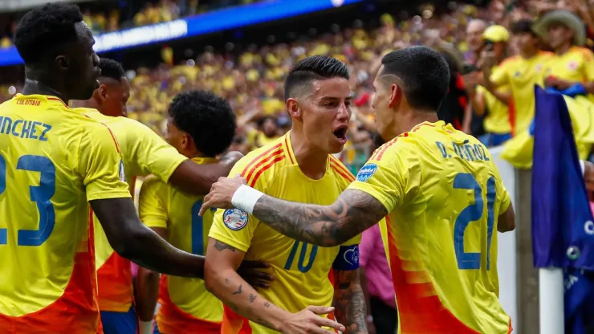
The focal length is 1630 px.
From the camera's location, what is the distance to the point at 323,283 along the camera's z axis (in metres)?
7.54

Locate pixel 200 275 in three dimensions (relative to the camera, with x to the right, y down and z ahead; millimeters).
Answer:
(-415, 466, 6973)

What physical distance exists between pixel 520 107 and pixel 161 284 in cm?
965

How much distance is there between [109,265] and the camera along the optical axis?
920 cm

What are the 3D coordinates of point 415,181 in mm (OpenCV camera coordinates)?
(481, 60, 6609)

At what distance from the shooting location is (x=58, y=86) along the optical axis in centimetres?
662

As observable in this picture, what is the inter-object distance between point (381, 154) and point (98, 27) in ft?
208

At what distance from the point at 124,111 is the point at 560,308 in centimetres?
383

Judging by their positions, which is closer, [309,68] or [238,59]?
[309,68]

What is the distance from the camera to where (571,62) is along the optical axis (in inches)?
666

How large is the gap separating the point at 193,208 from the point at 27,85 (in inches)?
107

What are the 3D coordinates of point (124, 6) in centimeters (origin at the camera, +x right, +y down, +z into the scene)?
(-750, -701, 7081)

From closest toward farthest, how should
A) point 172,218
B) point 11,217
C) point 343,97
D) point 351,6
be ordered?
point 11,217, point 343,97, point 172,218, point 351,6

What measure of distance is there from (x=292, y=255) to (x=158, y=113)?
47.4 meters

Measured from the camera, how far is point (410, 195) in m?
6.62

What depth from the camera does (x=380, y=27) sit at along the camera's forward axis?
4791 centimetres

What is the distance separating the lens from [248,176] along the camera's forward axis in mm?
7109

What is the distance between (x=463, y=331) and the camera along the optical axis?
6777 mm

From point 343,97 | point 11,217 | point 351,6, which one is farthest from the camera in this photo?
point 351,6

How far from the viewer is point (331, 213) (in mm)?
6457

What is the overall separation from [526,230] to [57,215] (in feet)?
27.6

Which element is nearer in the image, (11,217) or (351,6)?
(11,217)
